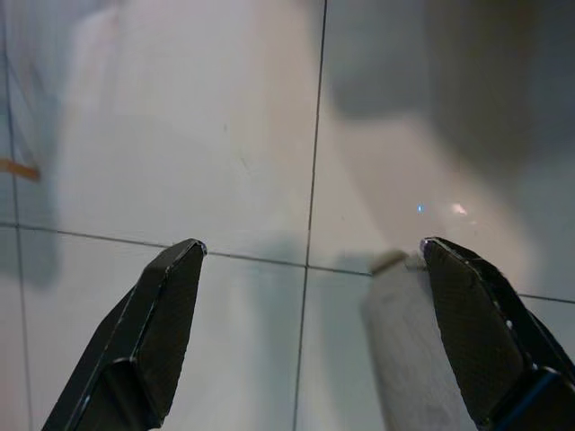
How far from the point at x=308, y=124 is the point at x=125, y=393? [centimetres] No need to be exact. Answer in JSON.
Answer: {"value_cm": 49}
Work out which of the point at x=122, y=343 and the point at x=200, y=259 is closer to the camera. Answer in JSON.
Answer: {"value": "point at x=122, y=343"}
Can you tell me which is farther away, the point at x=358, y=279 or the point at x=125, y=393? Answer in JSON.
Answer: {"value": "point at x=358, y=279"}
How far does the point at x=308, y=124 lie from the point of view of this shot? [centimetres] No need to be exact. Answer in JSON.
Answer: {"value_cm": 53}
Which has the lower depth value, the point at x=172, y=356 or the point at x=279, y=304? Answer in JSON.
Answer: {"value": "point at x=172, y=356"}
